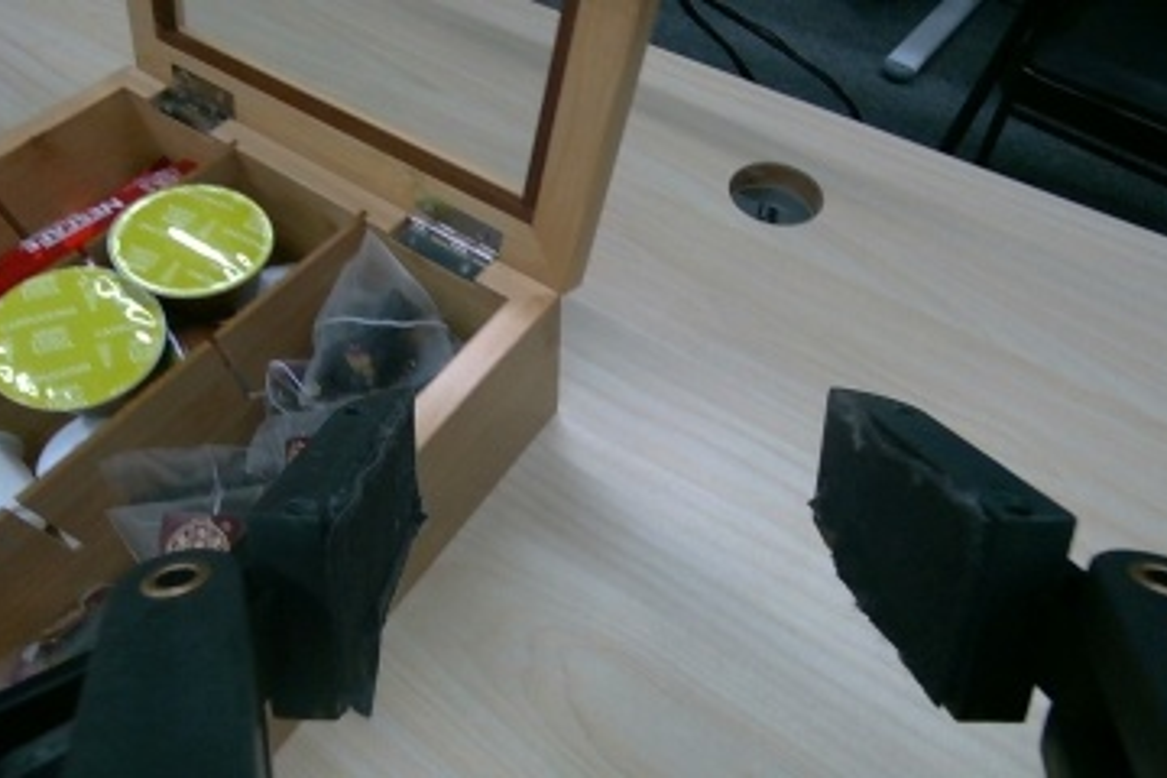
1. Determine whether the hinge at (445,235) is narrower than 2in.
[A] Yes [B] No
[A]
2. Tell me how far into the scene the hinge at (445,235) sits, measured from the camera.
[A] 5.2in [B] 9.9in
[B]
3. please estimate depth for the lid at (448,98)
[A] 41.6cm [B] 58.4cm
[A]
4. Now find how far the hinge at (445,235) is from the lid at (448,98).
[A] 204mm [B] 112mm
[A]
